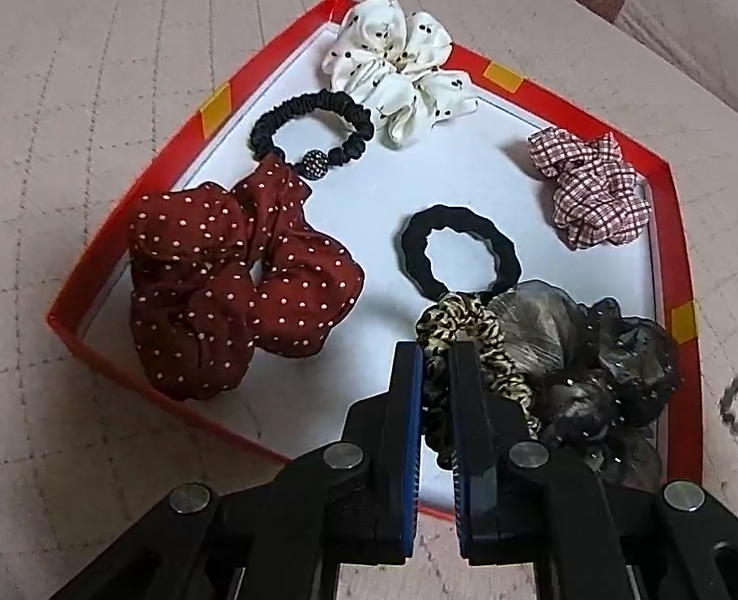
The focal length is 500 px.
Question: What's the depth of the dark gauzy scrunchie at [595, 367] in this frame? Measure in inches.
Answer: ~6.6 inches

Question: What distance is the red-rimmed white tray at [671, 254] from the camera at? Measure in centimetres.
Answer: ~26.0 centimetres

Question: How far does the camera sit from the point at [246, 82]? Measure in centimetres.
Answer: ~23.0 centimetres

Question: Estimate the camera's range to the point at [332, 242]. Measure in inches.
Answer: ~7.5 inches

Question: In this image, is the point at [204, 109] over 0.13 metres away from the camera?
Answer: yes

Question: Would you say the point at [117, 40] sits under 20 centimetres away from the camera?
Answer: no

